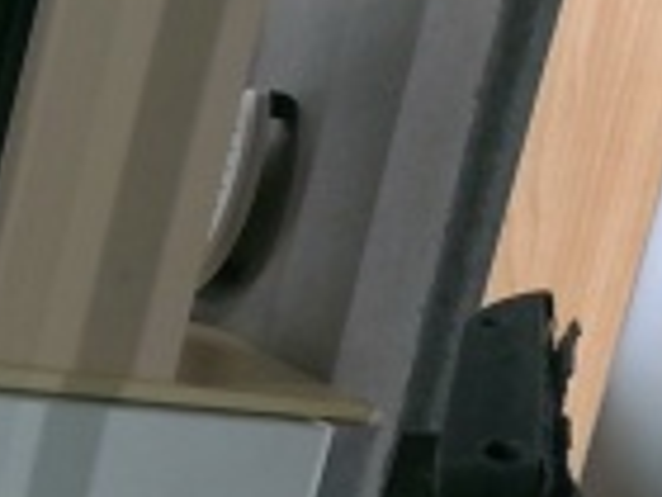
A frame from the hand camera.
Question: Compare the depth of the surface at (503, 54) and the surface at (635, 466). Which is farther? Reply in plain English.
Answer: For the surface at (503, 54) versus the surface at (635, 466), the deeper object is the surface at (503, 54).

Question: the depth at the surface at (654, 480)? No need to be exact. Reply in plain English.
Answer: In camera coordinates, the surface at (654, 480) has a depth of 0.1 metres.

Question: What's the depth to the surface at (177, 215)? No need to be exact. Reply in plain English.
Answer: The z-distance from the camera to the surface at (177, 215) is 1.5 metres.

Question: Note to self: check how much farther the surface at (115, 87) is from the camera than the surface at (470, 480). No need to be exact. Reply in plain English.
Answer: The front-to-back separation from the surface at (470, 480) back to the surface at (115, 87) is 1.3 metres.

Question: Give me the range from the camera to the surface at (78, 276). No need to be exact. Reply in plain English.
Answer: Judging by eye, the surface at (78, 276) is 1.4 metres from the camera.

